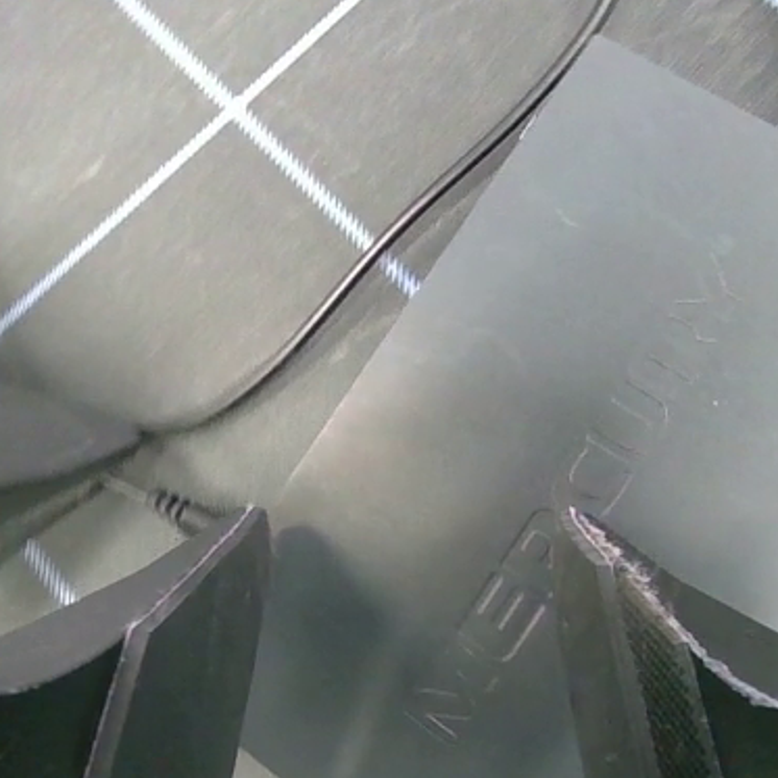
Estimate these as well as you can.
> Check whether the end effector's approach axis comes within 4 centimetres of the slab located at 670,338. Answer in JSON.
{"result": false}
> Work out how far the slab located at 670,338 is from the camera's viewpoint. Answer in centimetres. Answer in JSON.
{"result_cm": 15}
